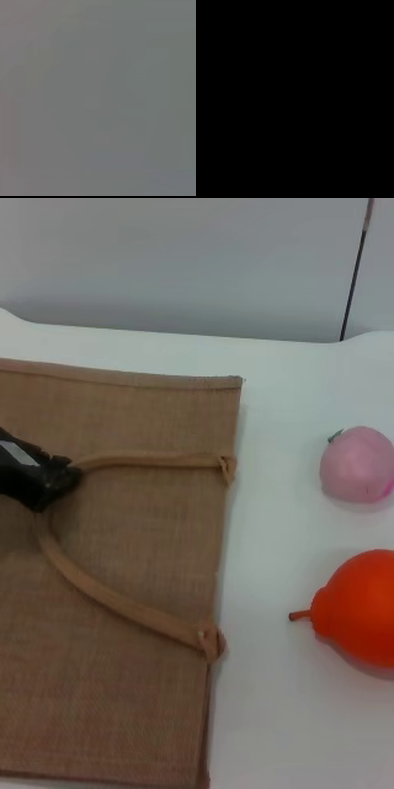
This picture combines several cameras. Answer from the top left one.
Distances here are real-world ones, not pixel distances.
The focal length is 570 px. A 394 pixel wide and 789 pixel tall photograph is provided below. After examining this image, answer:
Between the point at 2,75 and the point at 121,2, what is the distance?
0.06 m

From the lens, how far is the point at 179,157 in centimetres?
24.4

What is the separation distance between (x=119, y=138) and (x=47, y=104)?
1.39 inches

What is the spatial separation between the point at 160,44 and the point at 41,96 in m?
0.06

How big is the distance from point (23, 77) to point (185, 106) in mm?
73

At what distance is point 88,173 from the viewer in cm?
25.7

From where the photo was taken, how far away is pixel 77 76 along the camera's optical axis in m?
0.25

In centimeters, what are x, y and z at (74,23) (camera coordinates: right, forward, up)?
(-1.0, 24.6, 3.2)

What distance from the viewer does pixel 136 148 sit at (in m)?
0.25

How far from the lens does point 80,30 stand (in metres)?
0.25

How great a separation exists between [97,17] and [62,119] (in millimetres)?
48

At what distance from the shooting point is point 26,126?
0.26 metres

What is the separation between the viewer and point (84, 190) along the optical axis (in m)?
0.26

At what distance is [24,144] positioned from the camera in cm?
26.4

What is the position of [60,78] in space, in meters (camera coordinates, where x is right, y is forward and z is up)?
(-0.016, 0.252, 0.009)

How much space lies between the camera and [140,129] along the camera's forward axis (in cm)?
24.6

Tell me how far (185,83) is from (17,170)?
0.290 feet

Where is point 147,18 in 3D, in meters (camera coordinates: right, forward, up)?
(0.020, 0.237, 0.033)
